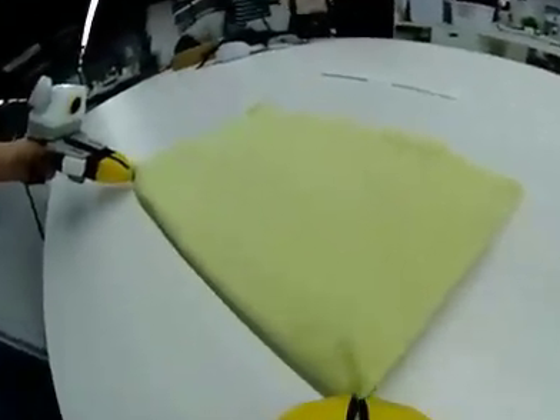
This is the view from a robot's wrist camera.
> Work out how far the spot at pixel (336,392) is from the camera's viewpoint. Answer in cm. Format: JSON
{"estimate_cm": 11.2}
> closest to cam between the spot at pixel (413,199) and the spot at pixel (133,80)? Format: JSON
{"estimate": "spot at pixel (413,199)"}
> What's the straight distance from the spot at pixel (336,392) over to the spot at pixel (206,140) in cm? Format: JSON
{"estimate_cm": 35.3}
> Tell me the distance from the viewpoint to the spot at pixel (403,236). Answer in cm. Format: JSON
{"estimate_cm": 17.3}
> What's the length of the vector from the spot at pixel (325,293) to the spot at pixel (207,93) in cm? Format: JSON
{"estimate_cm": 63.5}
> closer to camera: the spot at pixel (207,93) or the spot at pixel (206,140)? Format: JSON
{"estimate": "spot at pixel (206,140)"}
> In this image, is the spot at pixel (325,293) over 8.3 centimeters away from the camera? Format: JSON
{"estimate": true}
